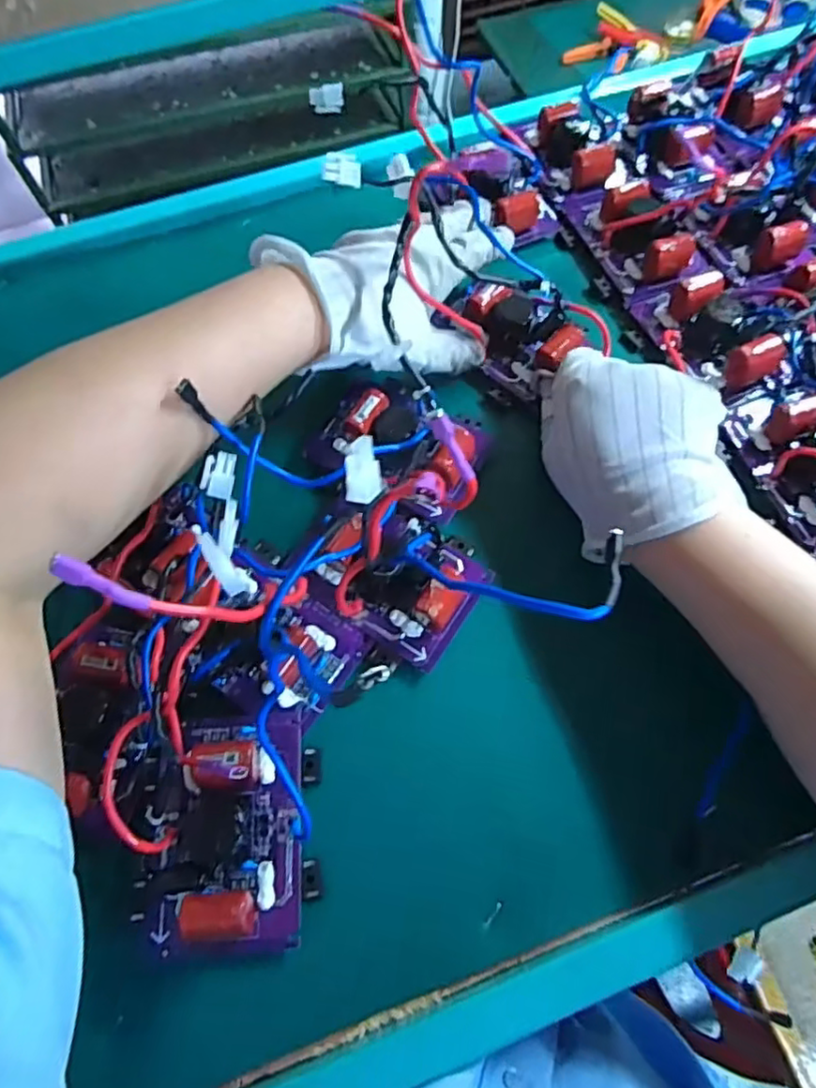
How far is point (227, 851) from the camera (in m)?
0.263
